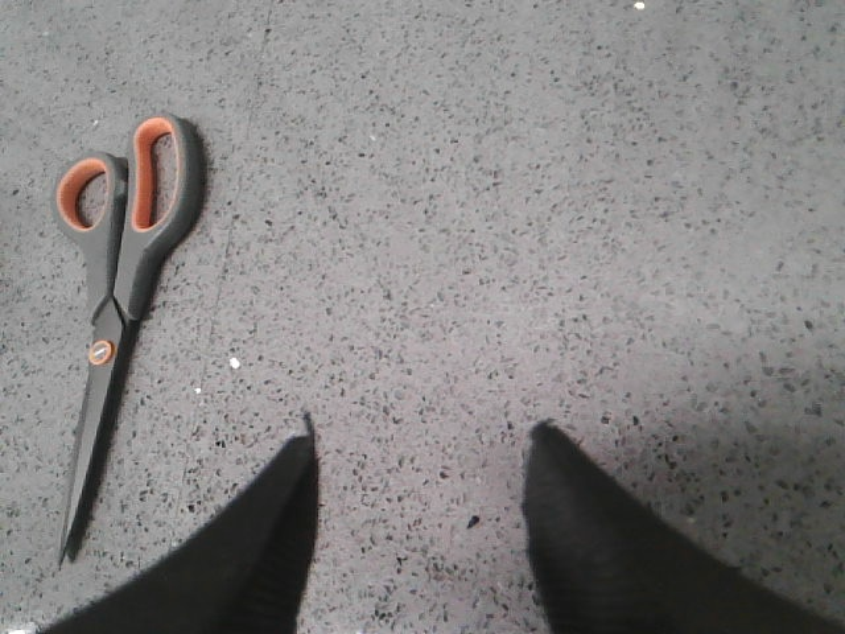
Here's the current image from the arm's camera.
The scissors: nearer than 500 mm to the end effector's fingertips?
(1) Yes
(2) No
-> 1
